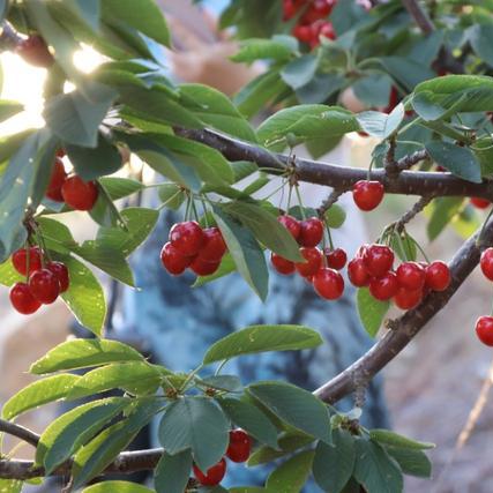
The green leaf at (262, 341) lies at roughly 1126 mm from the camera.
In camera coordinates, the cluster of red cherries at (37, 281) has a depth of 1086 mm.
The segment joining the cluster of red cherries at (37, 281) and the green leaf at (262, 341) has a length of 165 mm.
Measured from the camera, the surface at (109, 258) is 1125 mm away.
